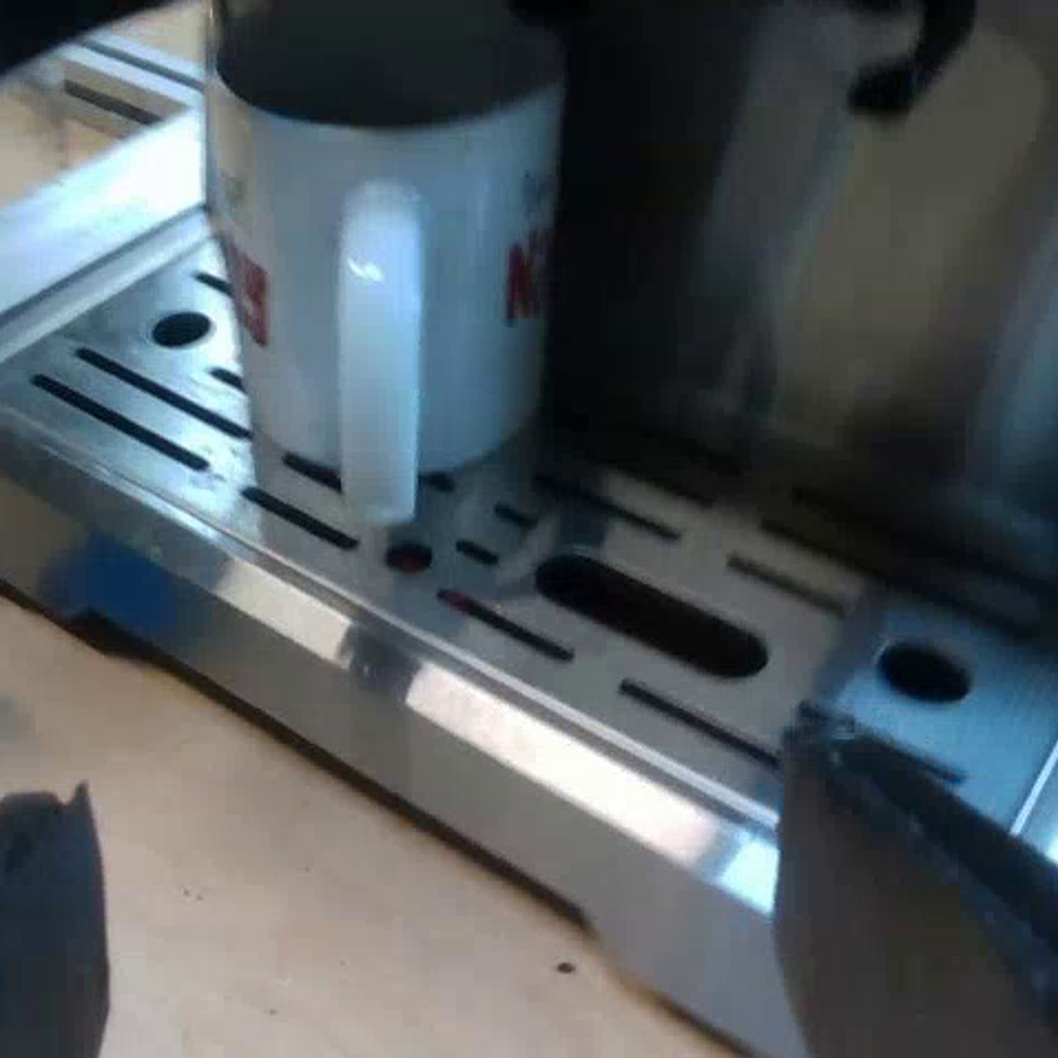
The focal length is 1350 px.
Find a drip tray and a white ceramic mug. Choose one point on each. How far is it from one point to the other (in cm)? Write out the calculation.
Drip tray: pixel (567, 662), depth ≈ 29.6 cm
White ceramic mug: pixel (386, 133), depth ≈ 27.6 cm
Difference across the image ≈ 11.6 cm
Depth difference = 29.6 - 27.6 = 2.0 cm
Total distance = √(difference across the image² + depth difference²) = √(11.6² + 2.0²) = 11.8 cm
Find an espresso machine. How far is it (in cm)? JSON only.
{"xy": [804, 481], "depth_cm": 33.8}
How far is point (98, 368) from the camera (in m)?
0.379
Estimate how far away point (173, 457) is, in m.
0.352
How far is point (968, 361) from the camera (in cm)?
30.5
